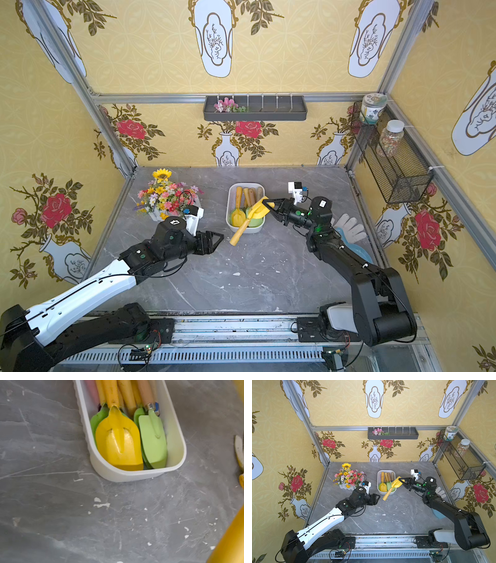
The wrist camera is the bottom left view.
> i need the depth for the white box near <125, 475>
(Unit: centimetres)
24.3 centimetres
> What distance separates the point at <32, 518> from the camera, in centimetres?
25.3 centimetres
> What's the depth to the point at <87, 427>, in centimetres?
24.9 centimetres
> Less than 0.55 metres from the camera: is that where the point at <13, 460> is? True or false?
true
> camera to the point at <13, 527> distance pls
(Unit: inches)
9.6 inches
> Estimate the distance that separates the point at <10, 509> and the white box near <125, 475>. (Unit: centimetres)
14.2 centimetres
